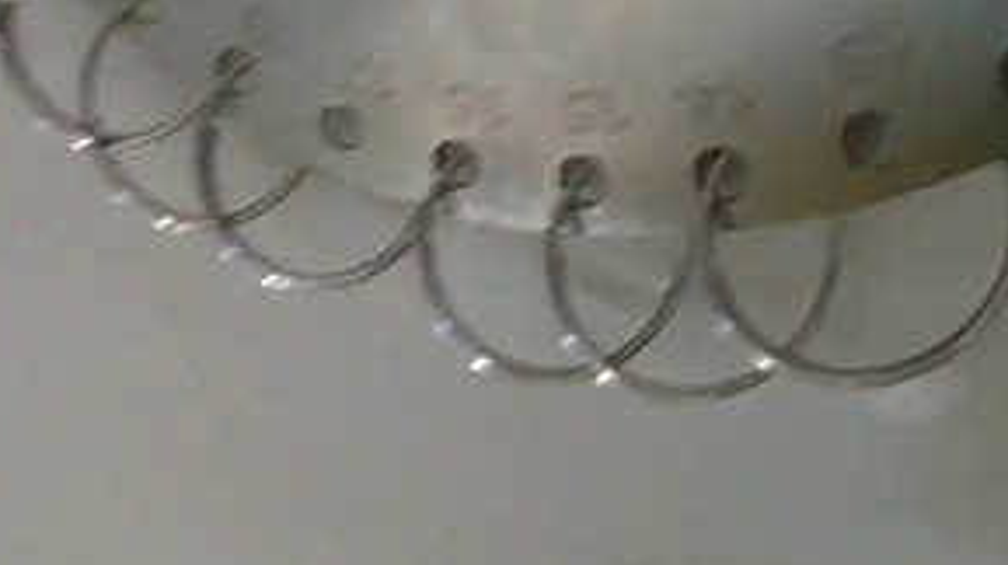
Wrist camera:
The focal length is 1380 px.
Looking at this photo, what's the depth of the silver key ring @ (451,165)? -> 12.2 cm
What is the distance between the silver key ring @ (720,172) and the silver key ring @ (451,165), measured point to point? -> 2.5 cm
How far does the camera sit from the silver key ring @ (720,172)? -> 11.0 cm
